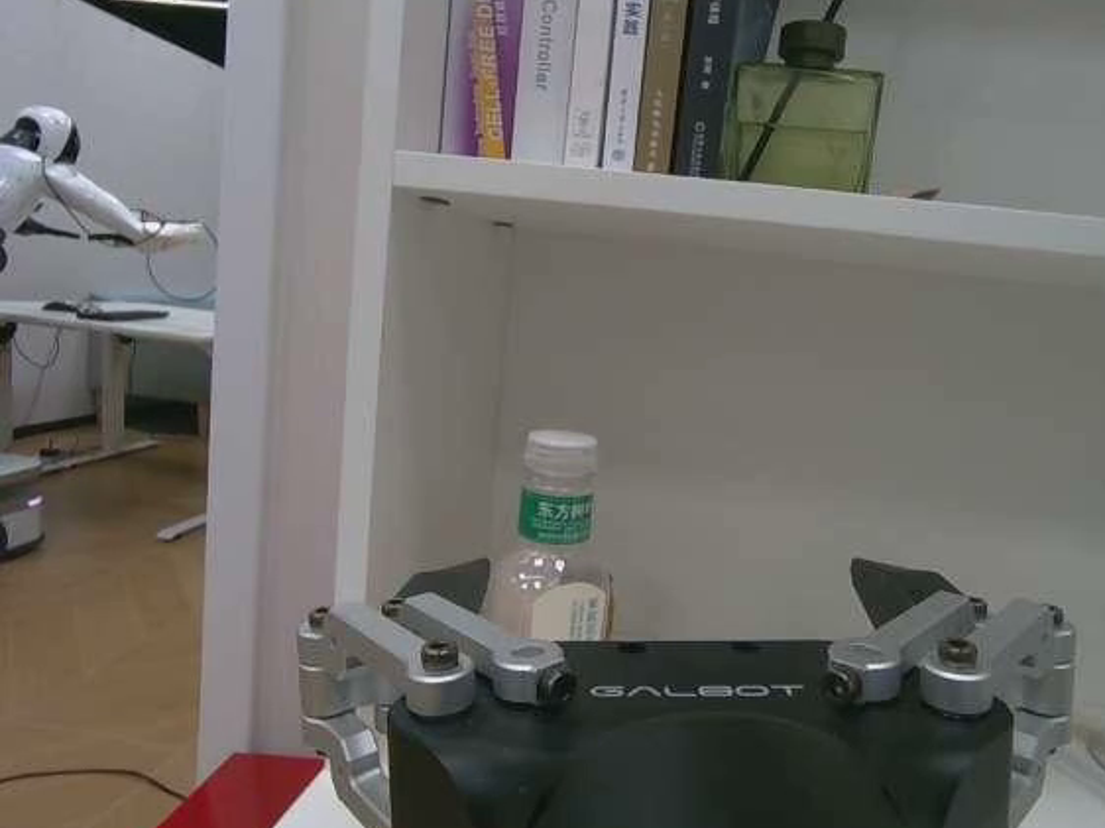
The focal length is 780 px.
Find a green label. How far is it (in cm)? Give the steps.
Location: (557, 522)
Edges: (519, 514), (591, 521)
Apparent span = √((591 − 519)² + (521 − 514)²) = 72 px
True span ≈ 4.0 cm
Depth = focal length × true span / apparent span = 780 × 4.0 / 72 = 43.3 cm
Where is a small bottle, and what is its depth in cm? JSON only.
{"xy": [818, 148], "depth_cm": 47.3}
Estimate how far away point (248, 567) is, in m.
0.69
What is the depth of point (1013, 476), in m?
0.60
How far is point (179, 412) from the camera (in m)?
4.06
